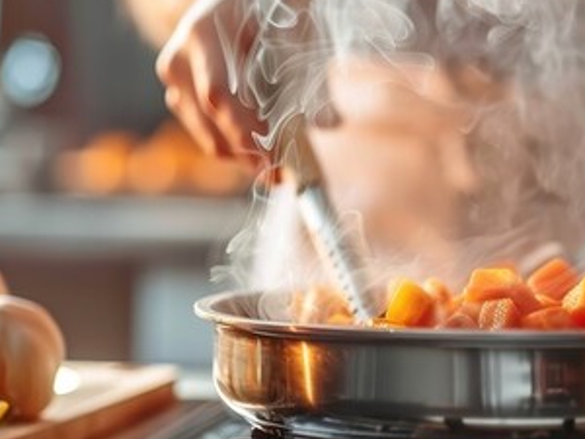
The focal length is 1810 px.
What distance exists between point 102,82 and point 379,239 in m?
2.45

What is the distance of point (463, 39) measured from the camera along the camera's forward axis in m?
1.92

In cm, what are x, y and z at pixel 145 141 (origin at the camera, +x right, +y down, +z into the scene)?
(-34, -18, 423)

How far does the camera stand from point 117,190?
3742 mm

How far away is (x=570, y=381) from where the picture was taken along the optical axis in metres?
0.86

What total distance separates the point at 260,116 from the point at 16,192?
2561 millimetres

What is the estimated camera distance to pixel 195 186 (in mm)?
3678

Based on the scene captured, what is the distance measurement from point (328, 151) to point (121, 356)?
1.60 m

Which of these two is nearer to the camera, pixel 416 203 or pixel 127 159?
pixel 416 203

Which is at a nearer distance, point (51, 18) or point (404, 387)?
point (404, 387)

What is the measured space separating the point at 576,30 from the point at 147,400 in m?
0.74

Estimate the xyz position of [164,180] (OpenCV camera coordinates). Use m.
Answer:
(-0.25, -0.08, 3.68)

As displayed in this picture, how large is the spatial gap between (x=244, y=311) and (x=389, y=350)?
0.70 ft

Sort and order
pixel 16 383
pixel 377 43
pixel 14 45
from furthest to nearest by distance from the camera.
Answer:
pixel 14 45 → pixel 377 43 → pixel 16 383

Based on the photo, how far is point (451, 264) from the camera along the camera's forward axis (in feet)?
4.64

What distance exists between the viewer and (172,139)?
3835 mm

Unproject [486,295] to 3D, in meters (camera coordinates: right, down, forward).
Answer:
(0.11, 0.04, 1.00)

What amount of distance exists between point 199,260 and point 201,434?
216cm

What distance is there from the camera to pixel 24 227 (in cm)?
351

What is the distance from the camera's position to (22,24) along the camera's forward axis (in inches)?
169

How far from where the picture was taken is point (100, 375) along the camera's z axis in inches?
56.5

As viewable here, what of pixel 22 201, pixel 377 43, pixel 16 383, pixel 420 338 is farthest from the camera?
pixel 22 201

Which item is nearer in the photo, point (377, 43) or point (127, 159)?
point (377, 43)
